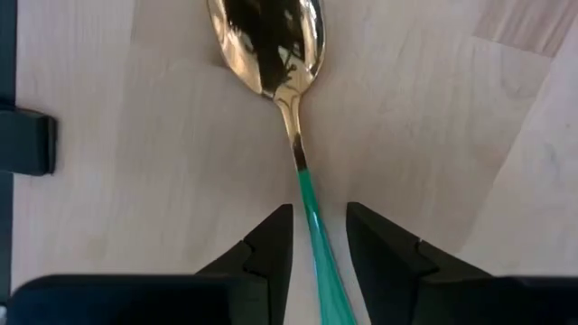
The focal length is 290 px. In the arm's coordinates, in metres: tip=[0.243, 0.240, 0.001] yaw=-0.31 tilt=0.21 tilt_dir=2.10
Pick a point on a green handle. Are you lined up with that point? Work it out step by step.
Green handle: pixel (307, 195)
Going straight down, the gripper lands at: (318, 212)
Gap right in the picture ≈ -0.004 m
Gap up in the picture ≈ 0.006 m
Picture right, in the arm's axes = (cos(yaw), sin(yaw)) = (cos(-0.31), sin(-0.31)) = (0.952, -0.305)
Picture up, in the arm's axes = (-sin(yaw), cos(yaw)) = (0.305, 0.952)
Move = gap right · picture right + gap up · picture up = -0.004 · (0.952, -0.305) + 0.006 · (0.305, 0.952) = (-0.002, 0.007) m
Goal = tip + move = (0.243, 0.240) + (-0.002, 0.007) = (0.241, 0.247) m
Length of the move = √((-0.002)² + 0.007²) = 0.007 m
Lined up (within 0.02 m)? 0.007 < 0.02, so yes
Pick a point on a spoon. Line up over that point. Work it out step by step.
Spoon: pixel (270, 45)
Going straight down, the gripper lands at: (318, 212)
Gap right in the picture ≈ -0.017 m
Gap up in the picture ≈ 0.059 m
Picture right, in the arm's axes = (cos(yaw), sin(yaw)) = (cos(-0.31), sin(-0.31)) = (0.952, -0.305)
Picture up, in the arm's axes = (-sin(yaw), cos(yaw)) = (0.305, 0.952)
Move = gap right · picture right + gap up · picture up = -0.017 · (0.952, -0.305) + 0.059 · (0.305, 0.952) = (0.002, 0.061) m
Goal = tip + move = (0.243, 0.240) + (0.002, 0.061) = (0.245, 0.301) m
Length of the move = √(0.002² + 0.061²) = 0.061 m
Lined up before the move (within 0.02 m)? 0.061 ≥ 0.02, so no
